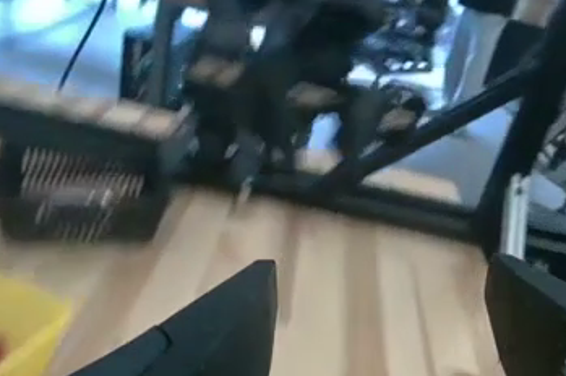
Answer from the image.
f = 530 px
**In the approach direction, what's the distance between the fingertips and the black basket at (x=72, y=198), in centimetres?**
Still 33.5cm.

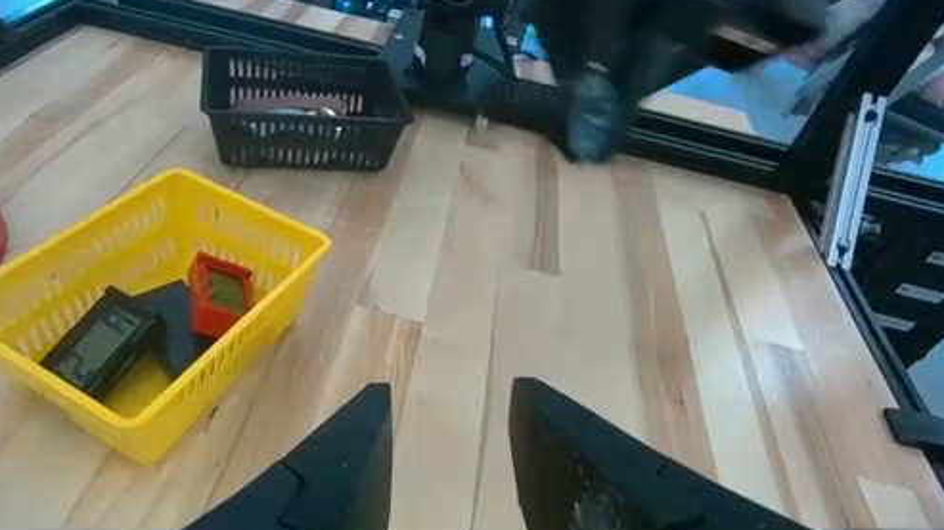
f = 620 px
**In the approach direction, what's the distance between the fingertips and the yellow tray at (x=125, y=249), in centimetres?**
Still 24.1cm.

